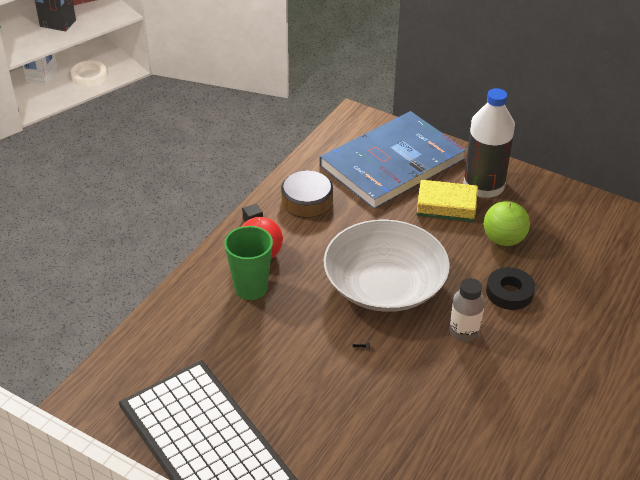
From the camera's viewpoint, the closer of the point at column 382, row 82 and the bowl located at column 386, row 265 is the bowl located at column 386, row 265.
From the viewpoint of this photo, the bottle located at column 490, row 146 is 1.68m away.
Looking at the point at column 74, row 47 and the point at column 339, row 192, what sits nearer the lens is the point at column 339, row 192.
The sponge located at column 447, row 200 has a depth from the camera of 1.71m.
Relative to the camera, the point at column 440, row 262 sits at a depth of 1.60m.
